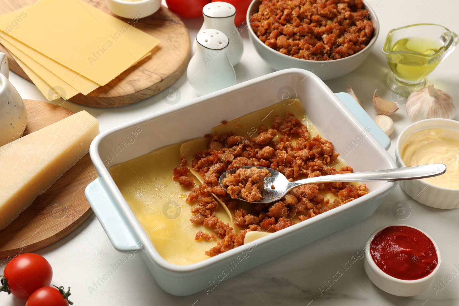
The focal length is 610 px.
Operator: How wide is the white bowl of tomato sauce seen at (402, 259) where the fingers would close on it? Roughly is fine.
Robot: 66 mm
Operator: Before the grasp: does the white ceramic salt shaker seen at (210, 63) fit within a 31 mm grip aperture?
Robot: nope
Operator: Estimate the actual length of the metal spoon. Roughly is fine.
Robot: 202 mm
